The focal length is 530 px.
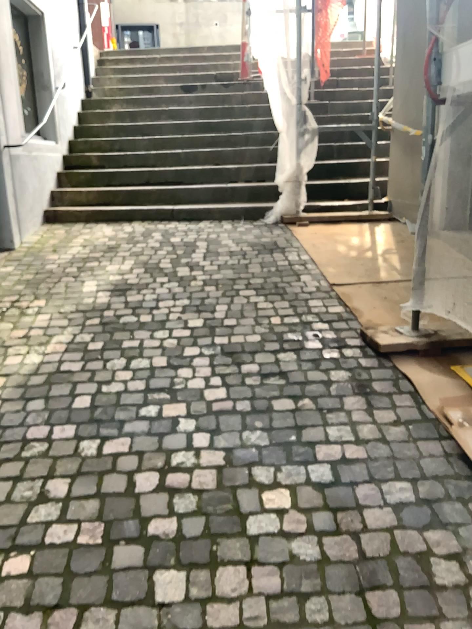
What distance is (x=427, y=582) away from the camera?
143cm

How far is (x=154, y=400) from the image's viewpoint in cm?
226

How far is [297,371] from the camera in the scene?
2.45m

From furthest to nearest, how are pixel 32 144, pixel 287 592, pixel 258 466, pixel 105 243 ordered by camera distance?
pixel 32 144
pixel 105 243
pixel 258 466
pixel 287 592

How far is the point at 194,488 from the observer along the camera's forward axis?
1775mm

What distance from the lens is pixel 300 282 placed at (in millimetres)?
3438

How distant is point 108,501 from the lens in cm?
174

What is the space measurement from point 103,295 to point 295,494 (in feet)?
6.66

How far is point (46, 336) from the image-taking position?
9.34 ft

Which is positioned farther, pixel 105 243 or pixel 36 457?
pixel 105 243

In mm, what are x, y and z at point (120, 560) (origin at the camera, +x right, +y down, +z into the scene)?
(-330, 728, 1527)

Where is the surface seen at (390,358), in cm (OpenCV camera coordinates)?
(74, 24, 253)

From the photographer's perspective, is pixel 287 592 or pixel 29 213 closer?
pixel 287 592

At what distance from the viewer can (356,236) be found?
4.28m

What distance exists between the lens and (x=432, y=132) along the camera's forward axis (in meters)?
2.28

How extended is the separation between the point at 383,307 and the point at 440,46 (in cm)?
135

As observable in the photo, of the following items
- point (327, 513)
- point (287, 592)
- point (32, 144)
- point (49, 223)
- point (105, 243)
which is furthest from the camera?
point (49, 223)

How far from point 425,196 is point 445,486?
1.25 m

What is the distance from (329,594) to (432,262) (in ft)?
4.92

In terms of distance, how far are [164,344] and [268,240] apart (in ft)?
5.97

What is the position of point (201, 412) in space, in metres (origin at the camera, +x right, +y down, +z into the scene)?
(-0.14, 0.43, 2.17)

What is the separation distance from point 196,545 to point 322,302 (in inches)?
73.0

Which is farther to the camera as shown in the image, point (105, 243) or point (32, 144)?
point (32, 144)
